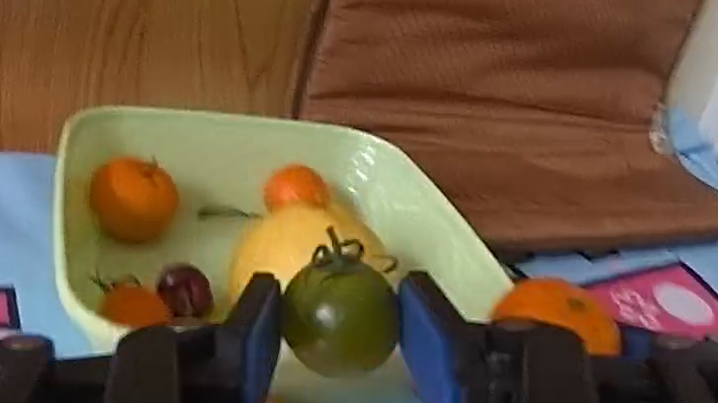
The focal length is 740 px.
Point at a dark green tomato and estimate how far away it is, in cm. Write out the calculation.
Pixel: (340, 307)
Endpoints: (302, 270), (379, 365)
Size in pixels = √((379 − 302)² + (365 − 270)²) = 122 px
Real size ≈ 2.5 cm
Distance = focal length × real size ÷ size in pixels = 740 × 2.5 ÷ 122 = 15.2 cm
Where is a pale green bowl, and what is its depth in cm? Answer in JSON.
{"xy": [220, 160], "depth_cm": 36.7}
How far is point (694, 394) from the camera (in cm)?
7.8
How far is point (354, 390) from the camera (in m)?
0.250
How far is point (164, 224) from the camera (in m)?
0.325
